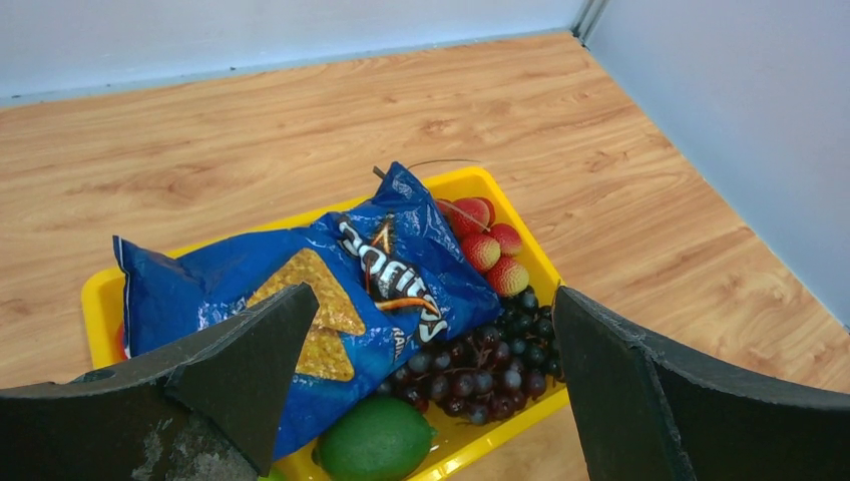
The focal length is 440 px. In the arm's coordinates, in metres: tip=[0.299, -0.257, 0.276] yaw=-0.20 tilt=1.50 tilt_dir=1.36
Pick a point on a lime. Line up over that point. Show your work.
Lime: pixel (376, 441)
Spot straight below the gripper: (374, 423)
Error right in the picture ~ 0.002 m
Error up in the picture ~ -0.012 m
Picture right, in the arm's axes = (cos(yaw), sin(yaw)) = (cos(-0.20), sin(-0.20)) = (0.980, -0.199)
Picture up, in the arm's axes = (-sin(yaw), cos(yaw)) = (0.199, 0.980)
Move = error right * picture right + error up * picture up = 0.002 * (0.980, -0.199) + (-0.012) * (0.199, 0.980) = (0.000, -0.012) m
Target = tip + move = (0.299, -0.257) + (0.000, -0.012) = (0.299, -0.269) m
Distance to move = sqrt(0.000**2 + (-0.012)**2) = 0.012 m
Lined up to begin with (within 0.02 m)? 0.012 < 0.02, so yes
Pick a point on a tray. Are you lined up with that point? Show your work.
Tray: pixel (94, 302)
Spot straight below the gripper: (374, 423)
Error right in the picture ~ -0.210 m
Error up in the picture ~ 0.072 m
Picture right, in the arm's axes = (cos(yaw), sin(yaw)) = (cos(-0.20), sin(-0.20)) = (0.980, -0.199)
Picture up, in the arm's axes = (-sin(yaw), cos(yaw)) = (0.199, 0.980)
Move = error right * picture right + error up * picture up = -0.210 * (0.980, -0.199) + 0.072 * (0.199, 0.980) = (-0.191, 0.112) m
Target = tip + move = (0.299, -0.257) + (-0.191, 0.112) = (0.108, -0.145) m
Distance to move = sqrt((-0.191)**2 + 0.112**2) = 0.221 m
Lined up (within 0.02 m)? 0.221 >= 0.02, so no
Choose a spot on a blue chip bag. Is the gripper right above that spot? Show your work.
Blue chip bag: pixel (336, 286)
Spot straight below the gripper: (374, 423)
Error right in the picture ~ -0.038 m
Error up in the picture ~ 0.078 m
Picture right, in the arm's axes = (cos(yaw), sin(yaw)) = (cos(-0.20), sin(-0.20)) = (0.980, -0.199)
Picture up, in the arm's axes = (-sin(yaw), cos(yaw)) = (0.199, 0.980)
Move = error right * picture right + error up * picture up = -0.038 * (0.980, -0.199) + 0.078 * (0.199, 0.980) = (-0.022, 0.084) m
Target = tip + move = (0.299, -0.257) + (-0.022, 0.084) = (0.277, -0.173) m
Distance to move = sqrt((-0.022)**2 + 0.084**2) = 0.087 m
Lined up (within 0.02 m)? 0.087 >= 0.02, so no
